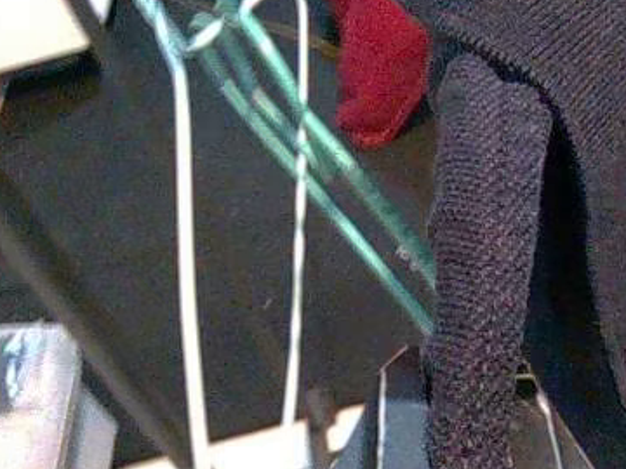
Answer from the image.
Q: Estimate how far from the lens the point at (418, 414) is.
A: Roughly 80 millimeters.
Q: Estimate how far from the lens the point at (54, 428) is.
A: Roughly 826 millimeters.
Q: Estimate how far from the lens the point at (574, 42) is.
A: Roughly 90 millimeters.
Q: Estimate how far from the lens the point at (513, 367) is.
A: Roughly 72 millimeters.
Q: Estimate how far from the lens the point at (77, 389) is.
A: Roughly 893 millimeters.
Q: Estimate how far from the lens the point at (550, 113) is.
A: Roughly 90 millimeters.
